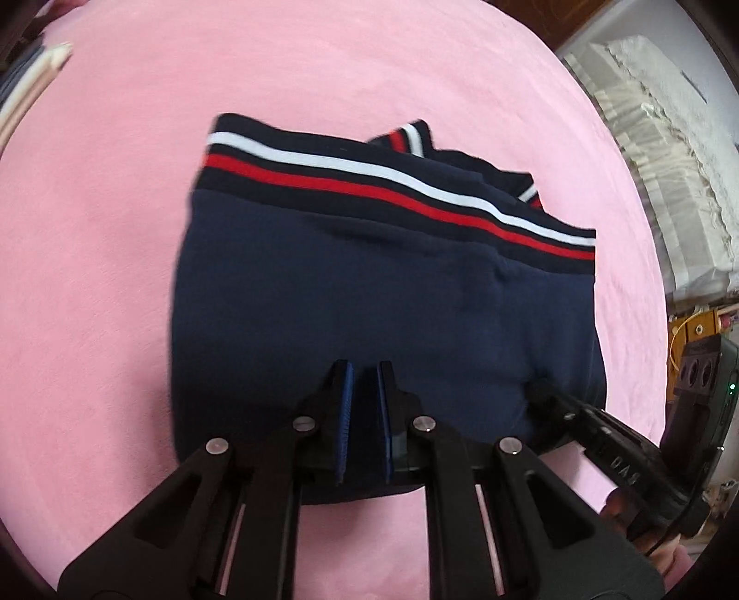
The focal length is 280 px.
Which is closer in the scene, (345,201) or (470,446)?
(470,446)

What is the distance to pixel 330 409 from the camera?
0.261 feet

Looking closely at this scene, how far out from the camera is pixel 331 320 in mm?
121

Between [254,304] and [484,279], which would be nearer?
[254,304]

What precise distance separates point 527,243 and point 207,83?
260mm

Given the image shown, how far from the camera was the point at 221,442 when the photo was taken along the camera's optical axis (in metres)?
0.06

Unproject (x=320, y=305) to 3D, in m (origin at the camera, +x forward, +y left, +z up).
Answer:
(0.121, 0.019, -0.004)

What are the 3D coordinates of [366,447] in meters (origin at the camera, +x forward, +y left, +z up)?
(0.114, 0.000, -0.067)

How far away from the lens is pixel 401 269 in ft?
0.46

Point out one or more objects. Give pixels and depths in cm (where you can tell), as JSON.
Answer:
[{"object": "pink bed cover", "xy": [93, 231]}, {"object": "folded navy garment", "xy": [370, 296], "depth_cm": 12.9}]

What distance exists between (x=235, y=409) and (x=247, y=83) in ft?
0.67

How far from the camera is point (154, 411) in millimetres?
93

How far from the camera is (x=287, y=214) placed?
12.7 centimetres

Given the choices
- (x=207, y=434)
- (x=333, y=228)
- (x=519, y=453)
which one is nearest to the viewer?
(x=519, y=453)

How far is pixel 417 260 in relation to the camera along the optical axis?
5.63 inches

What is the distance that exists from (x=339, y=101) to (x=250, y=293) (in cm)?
15.8

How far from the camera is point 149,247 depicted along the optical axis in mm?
108

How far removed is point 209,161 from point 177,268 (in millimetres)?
60
